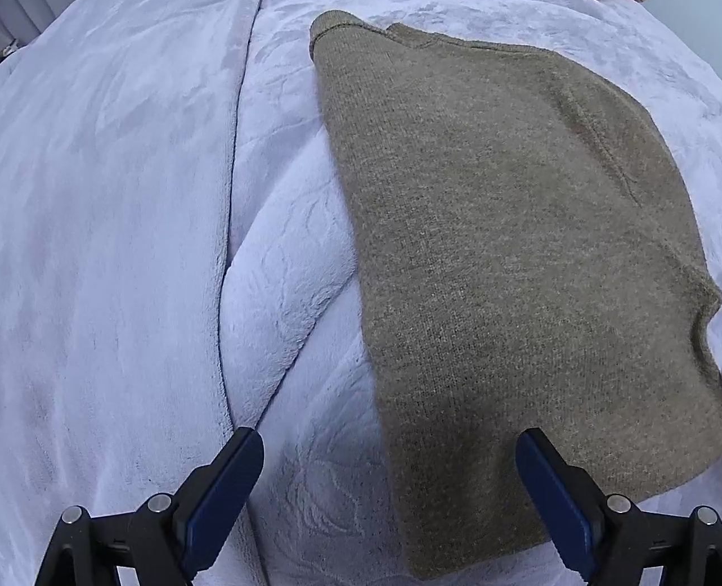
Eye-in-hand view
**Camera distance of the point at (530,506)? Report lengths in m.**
approx. 0.102 m

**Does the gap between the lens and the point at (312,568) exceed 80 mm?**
yes

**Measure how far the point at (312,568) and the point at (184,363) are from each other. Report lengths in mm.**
approx. 111 mm

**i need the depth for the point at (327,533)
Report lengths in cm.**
approx. 12.3 cm

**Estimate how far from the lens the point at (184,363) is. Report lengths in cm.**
approx. 14.6 cm

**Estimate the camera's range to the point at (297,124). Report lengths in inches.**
approx. 7.5 in

